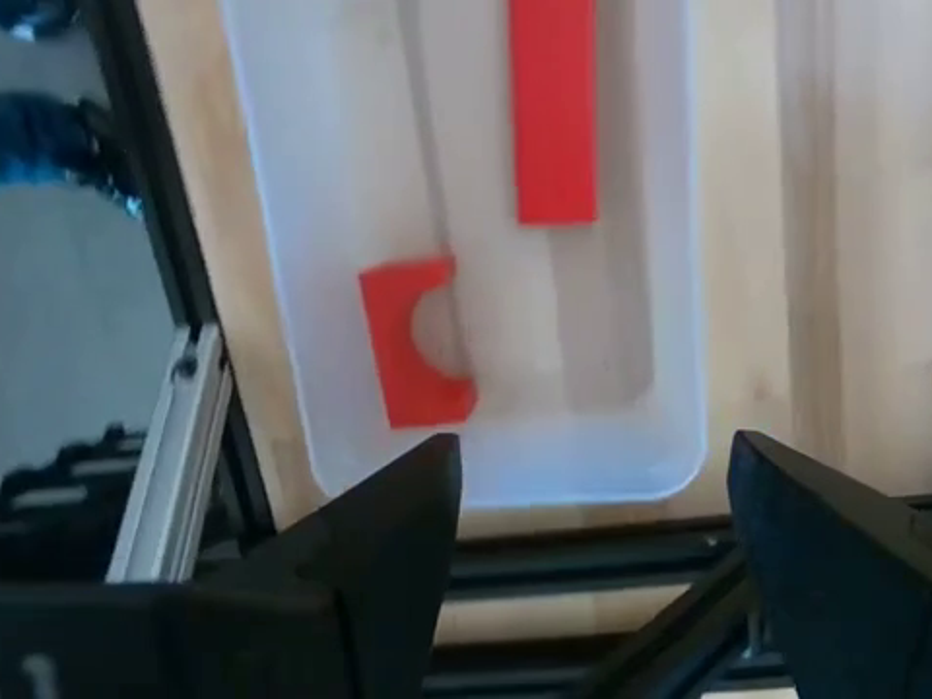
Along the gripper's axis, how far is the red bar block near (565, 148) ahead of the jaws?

14.7 cm

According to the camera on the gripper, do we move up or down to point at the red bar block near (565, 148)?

Up

